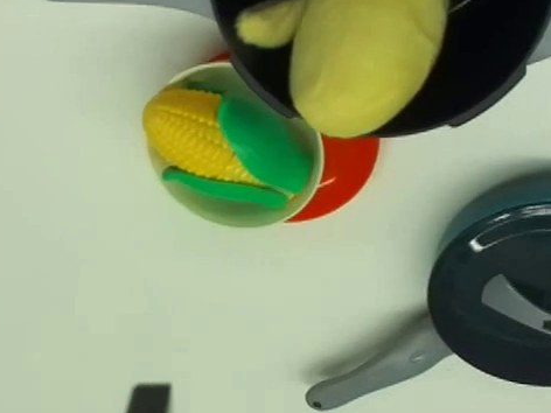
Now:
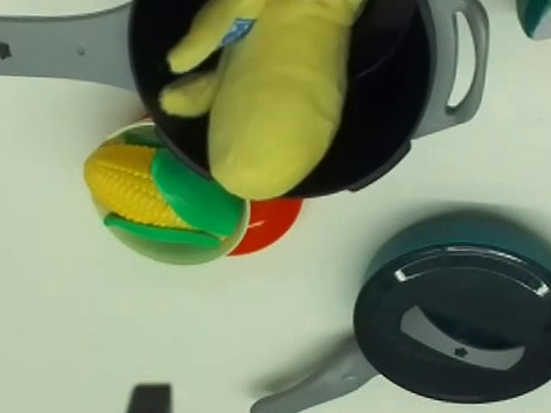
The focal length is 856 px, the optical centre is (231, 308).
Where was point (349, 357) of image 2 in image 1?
[420, 335]
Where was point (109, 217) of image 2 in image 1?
[167, 171]
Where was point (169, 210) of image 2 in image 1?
[236, 162]
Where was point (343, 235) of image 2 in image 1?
[421, 196]
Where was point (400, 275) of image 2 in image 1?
[476, 245]
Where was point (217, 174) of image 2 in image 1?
[302, 107]
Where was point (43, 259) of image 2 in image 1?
[88, 228]
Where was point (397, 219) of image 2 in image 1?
[482, 179]
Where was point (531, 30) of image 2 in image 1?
out of view
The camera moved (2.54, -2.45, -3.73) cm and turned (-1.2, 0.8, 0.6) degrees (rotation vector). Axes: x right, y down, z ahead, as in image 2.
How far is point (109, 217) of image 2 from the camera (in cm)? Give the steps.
Same point in image 1: (167, 171)
Lens distortion: small
Without the rotation = (167, 171) rotated by (1.2, -0.8, -0.6) degrees = (153, 153)
Shift in y = 153 - 217 = -64 px
Pixels from centre = 153 - 308 = -155 px
Depth = (focal length × move down - pixels from centre × move ahead) / shift = (856 × (-2.45) - (-155) × (-3.73)) / (-64) = (-2097.2 - 578.15) / (-64) = -2675.35 / (-64) = 41.8 cm
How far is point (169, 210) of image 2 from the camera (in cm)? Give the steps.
Same point in image 1: (236, 162)
Lens distortion: small
Without the rotation = (236, 162) rotated by (1.2, -0.8, -0.6) degrees = (222, 143)
Shift in y = 143 - 210 = -67 px
Pixels from centre = 143 - 308 = -165 px
Depth = (focal length × move down - pixels from centre × move ahead) / shift = (856 × (-2.45) - (-165) × (-3.73)) / (-67) = (-2097.2 - 615.45) / (-67) = -2712.65 / (-67) = 40.5 cm
